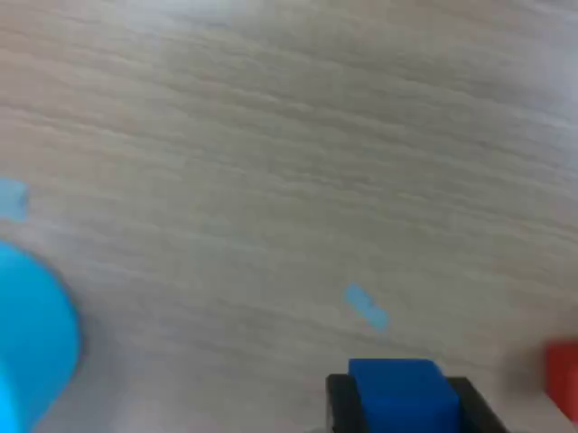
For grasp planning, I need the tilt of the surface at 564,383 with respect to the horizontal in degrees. 89
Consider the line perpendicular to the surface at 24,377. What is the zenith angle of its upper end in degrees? 80
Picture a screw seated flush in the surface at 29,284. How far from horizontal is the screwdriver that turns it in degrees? 8
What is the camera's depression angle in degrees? 75
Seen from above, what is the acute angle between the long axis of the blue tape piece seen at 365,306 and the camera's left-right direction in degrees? 46
